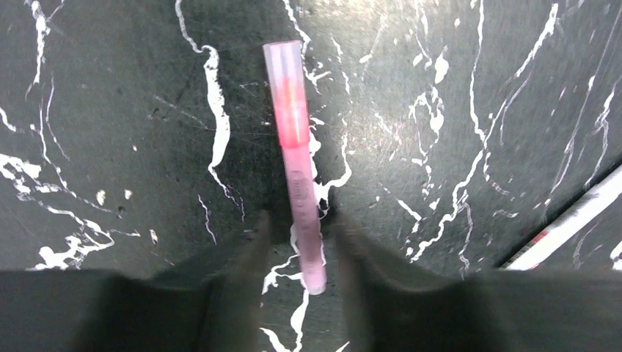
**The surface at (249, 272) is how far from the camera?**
Close to 4.0 in.

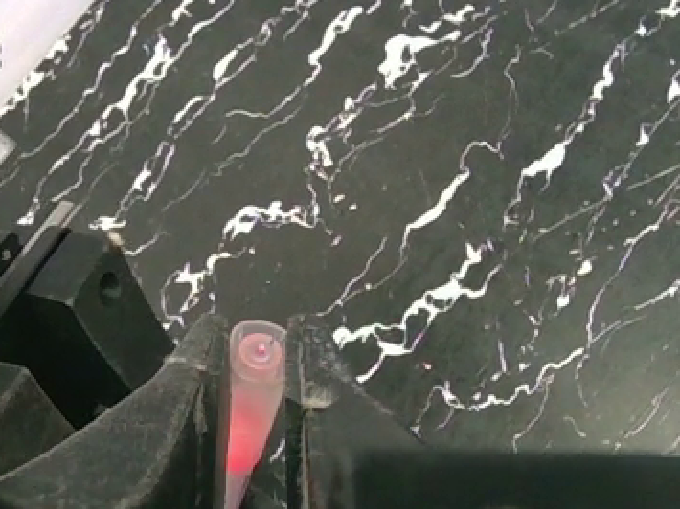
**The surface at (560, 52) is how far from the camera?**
Close to 20.0 in.

